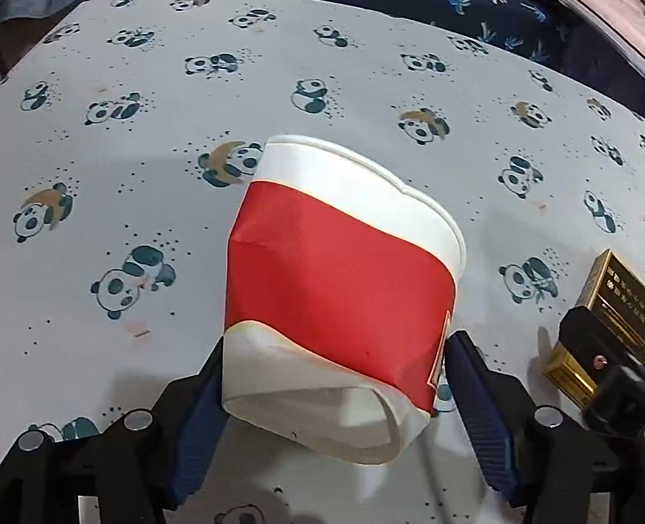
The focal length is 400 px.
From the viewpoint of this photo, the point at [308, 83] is 23.0 centimeters away.
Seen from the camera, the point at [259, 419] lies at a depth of 10.2 centimeters.
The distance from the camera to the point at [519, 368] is 15.6 centimeters.
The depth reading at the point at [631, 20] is 49.4 centimeters.
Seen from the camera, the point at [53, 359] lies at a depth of 12.9 centimeters.
